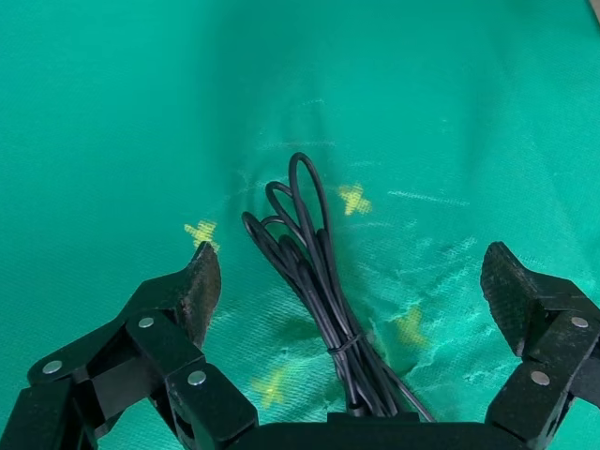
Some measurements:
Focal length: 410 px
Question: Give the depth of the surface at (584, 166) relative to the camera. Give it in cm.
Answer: 19.4

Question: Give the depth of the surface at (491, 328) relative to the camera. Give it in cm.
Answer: 17.8

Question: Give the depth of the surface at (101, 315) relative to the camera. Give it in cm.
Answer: 16.6

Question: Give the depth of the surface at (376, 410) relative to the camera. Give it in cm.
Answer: 16.3

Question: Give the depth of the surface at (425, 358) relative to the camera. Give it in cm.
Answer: 17.5

